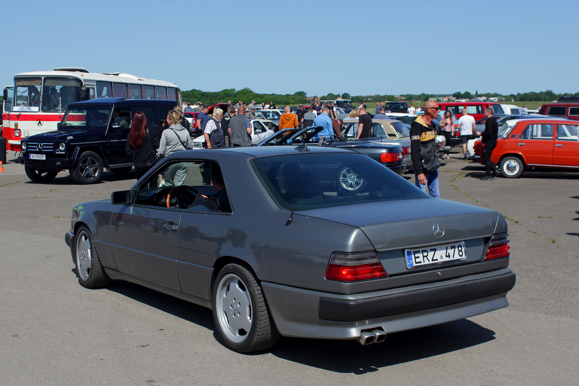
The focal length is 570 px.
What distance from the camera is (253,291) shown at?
3820mm

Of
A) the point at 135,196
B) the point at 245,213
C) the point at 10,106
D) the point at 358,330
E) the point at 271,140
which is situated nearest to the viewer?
the point at 358,330

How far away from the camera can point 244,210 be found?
13.3 ft

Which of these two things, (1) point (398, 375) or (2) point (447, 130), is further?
(2) point (447, 130)

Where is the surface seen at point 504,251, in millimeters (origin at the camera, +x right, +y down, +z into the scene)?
(1511, 412, 3994)

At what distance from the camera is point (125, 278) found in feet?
17.4

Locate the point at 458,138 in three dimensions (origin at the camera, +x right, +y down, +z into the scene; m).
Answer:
(6.68, -2.15, 22.50)

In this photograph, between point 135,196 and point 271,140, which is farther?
point 271,140

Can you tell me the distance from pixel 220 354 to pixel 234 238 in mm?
841

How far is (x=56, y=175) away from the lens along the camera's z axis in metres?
16.8

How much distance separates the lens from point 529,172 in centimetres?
1656

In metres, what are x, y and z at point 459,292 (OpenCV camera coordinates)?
(1.10, 0.65, 3.68)

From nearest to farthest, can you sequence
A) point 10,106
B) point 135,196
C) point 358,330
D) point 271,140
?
point 358,330, point 135,196, point 271,140, point 10,106

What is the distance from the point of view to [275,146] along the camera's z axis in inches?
193

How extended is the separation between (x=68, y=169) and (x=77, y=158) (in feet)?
1.26

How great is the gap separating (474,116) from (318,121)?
18.4m

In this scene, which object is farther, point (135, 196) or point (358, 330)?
point (135, 196)

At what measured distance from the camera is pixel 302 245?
356 cm

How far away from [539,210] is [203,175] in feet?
24.4

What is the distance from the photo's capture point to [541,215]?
31.8 feet

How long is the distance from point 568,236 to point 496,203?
129 inches

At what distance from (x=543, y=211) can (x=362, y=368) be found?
7547mm

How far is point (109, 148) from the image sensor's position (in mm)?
14930
